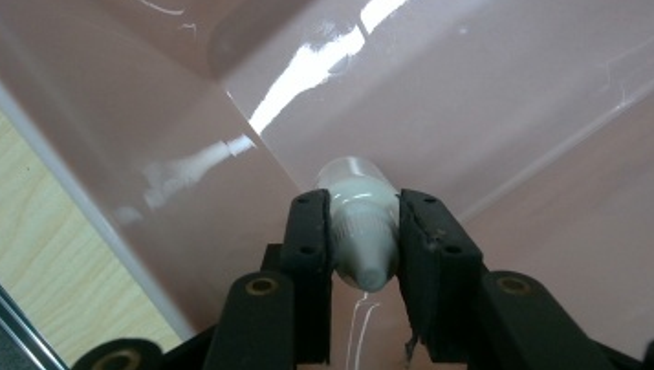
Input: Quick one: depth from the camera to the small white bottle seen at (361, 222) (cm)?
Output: 9.3 cm
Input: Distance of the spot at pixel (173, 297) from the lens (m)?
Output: 0.069 m
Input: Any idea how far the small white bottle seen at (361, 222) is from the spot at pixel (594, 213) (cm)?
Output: 14.6 cm
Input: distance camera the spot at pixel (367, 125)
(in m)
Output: 0.188 m
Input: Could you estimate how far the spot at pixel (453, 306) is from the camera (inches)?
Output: 2.9 in
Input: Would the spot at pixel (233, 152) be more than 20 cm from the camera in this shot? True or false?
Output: false
